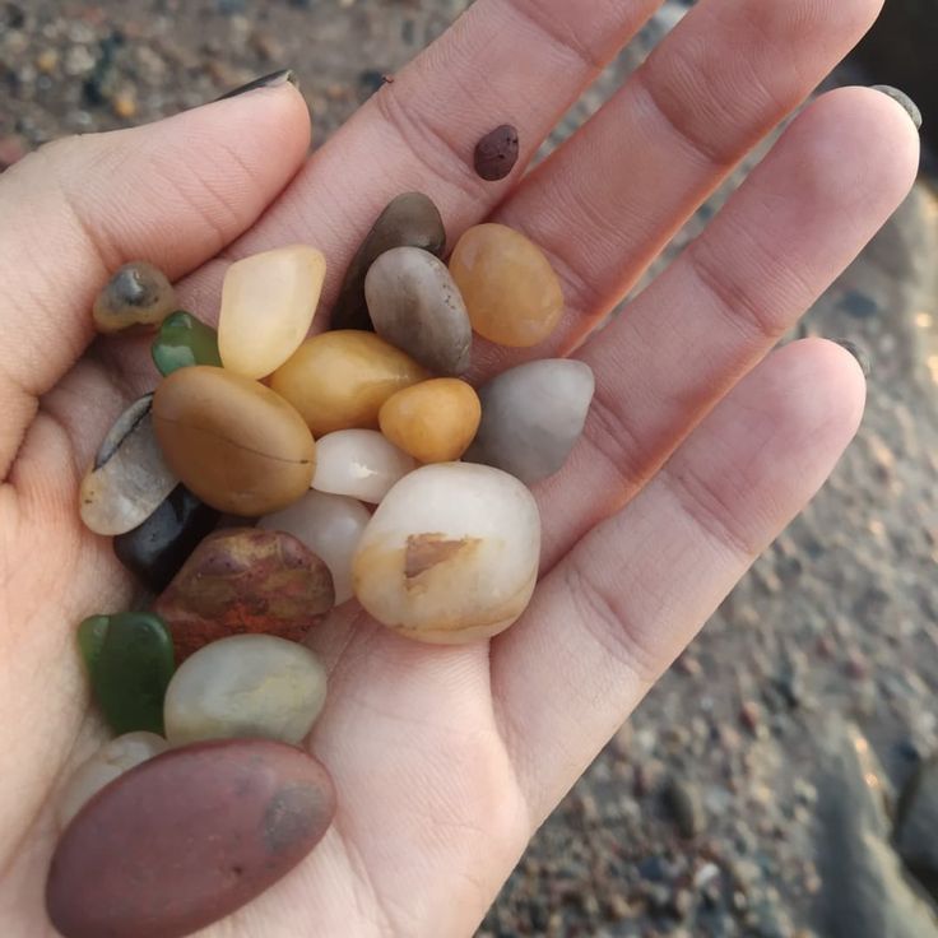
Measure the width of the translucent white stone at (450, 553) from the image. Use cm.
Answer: 2.3 centimetres.
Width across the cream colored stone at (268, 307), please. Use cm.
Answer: 1.2 centimetres.
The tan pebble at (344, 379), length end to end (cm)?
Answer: 1.8 centimetres.
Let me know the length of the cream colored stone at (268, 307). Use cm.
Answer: 1.7 centimetres.
